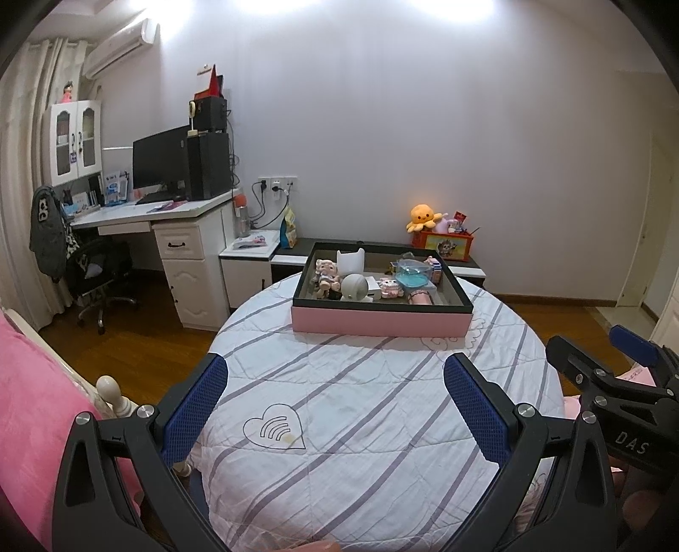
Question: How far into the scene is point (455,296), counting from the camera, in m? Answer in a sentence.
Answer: From where the picture was taken, point (455,296) is about 0.437 m away.

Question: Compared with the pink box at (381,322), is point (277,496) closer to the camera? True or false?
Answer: true

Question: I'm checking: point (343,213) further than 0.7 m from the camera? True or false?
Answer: true

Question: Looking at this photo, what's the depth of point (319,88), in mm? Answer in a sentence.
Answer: The camera is separated from point (319,88) by 1227 mm.

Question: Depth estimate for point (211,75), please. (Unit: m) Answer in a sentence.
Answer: Seen from the camera, point (211,75) lies at a depth of 0.994 m.

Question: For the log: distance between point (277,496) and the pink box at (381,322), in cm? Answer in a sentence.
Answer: As the crow flies, point (277,496) to the pink box at (381,322) is 27.8 cm.

